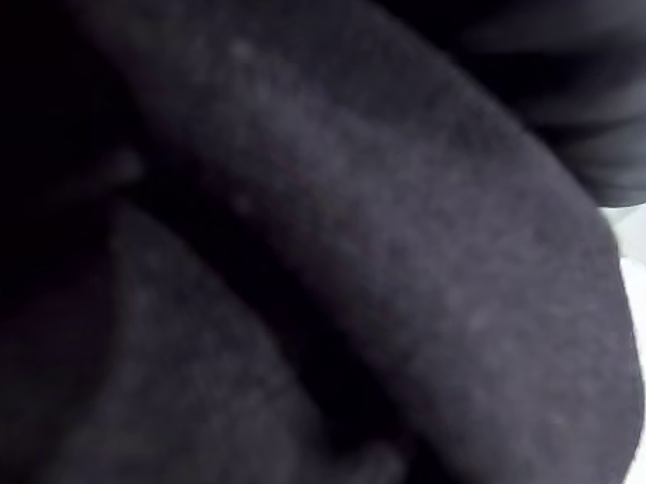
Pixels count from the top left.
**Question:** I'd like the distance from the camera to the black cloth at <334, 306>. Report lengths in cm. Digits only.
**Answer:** 5.3

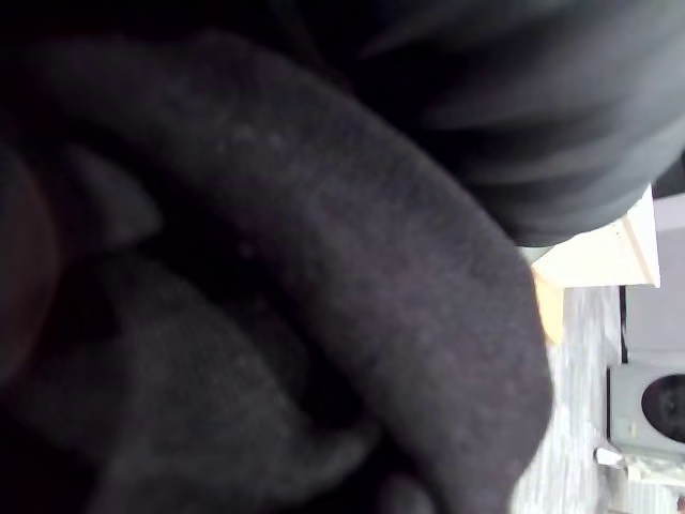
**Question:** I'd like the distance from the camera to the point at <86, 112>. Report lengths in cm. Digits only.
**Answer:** 5.3

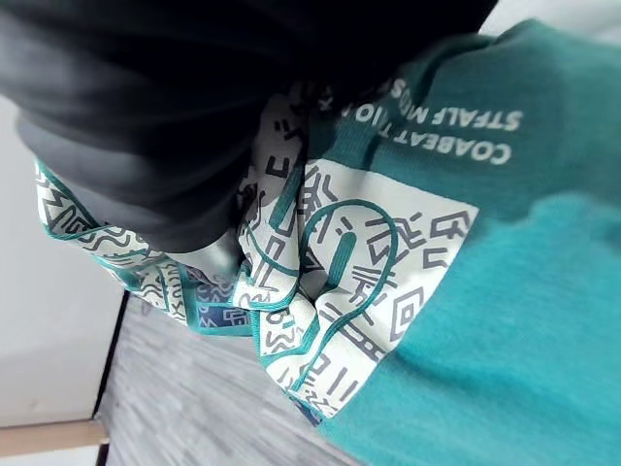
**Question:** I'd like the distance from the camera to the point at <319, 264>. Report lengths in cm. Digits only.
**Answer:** 7.6

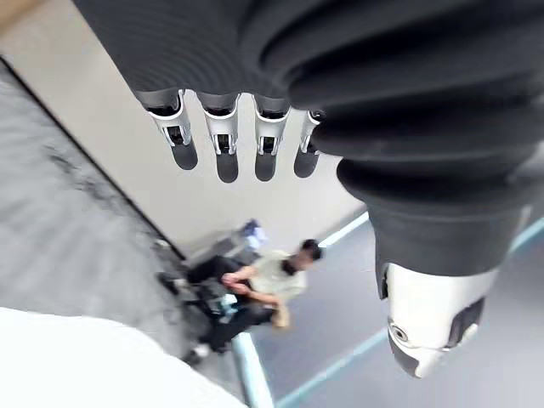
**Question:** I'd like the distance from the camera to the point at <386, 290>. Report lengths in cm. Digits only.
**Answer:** 13.0

